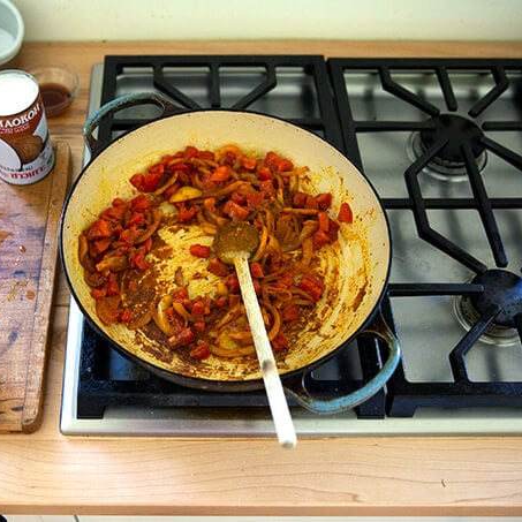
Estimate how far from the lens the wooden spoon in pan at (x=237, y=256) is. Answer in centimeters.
96.7 cm

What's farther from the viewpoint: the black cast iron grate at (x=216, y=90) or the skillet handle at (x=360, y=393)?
the black cast iron grate

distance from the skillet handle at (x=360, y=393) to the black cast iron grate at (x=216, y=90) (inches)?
16.0 in

